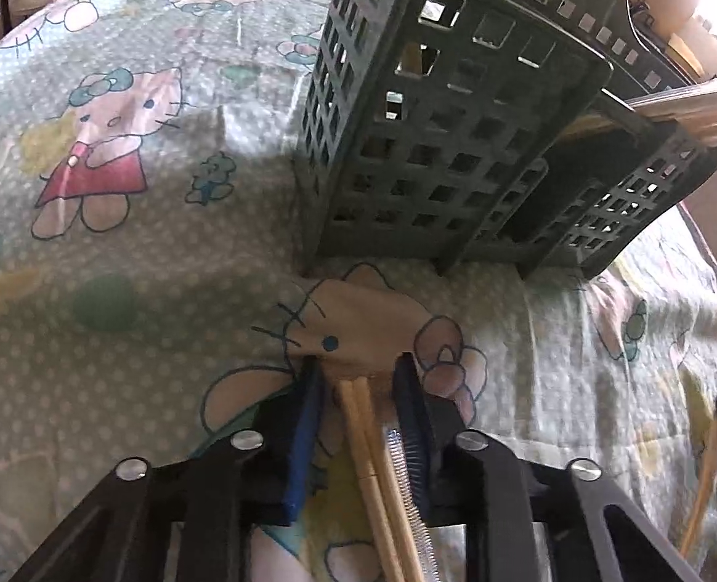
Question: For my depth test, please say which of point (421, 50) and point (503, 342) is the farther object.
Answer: point (503, 342)

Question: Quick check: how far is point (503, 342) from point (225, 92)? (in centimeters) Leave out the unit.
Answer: 17.8

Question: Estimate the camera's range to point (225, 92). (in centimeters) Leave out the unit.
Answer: 16.8

